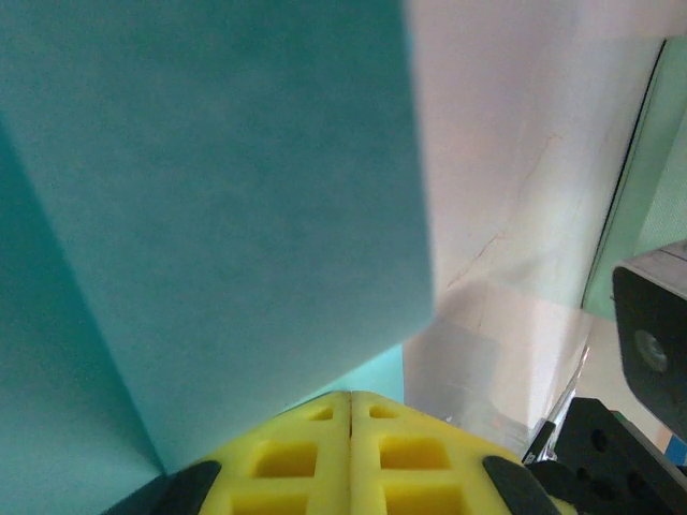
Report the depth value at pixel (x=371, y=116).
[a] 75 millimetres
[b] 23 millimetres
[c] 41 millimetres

a

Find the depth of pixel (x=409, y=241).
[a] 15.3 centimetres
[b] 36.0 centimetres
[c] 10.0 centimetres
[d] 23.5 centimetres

c

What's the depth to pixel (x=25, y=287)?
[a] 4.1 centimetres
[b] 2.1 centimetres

a

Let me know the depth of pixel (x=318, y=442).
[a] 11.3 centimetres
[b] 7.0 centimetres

b

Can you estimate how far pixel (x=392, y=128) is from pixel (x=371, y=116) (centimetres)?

0.7 centimetres

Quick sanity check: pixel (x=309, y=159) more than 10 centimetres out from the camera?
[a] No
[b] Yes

a

